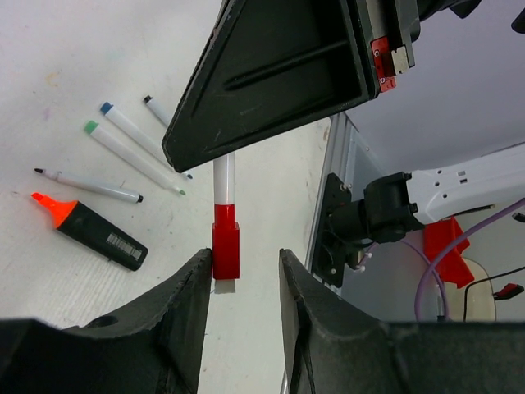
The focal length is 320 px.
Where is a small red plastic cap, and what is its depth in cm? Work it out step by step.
Pixel: (226, 268)
Edges: (225, 226), (225, 279)
Size in pixels = 279 − 226 = 53 px
Actual size ≈ 2.4 cm
Depth = focal length × actual size / size in pixels = 320 × 2.4 / 53 = 14.5 cm
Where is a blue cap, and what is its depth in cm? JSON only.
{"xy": [107, 106], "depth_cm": 30.2}
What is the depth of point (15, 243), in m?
0.229
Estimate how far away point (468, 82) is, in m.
0.594
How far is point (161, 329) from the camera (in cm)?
7.1
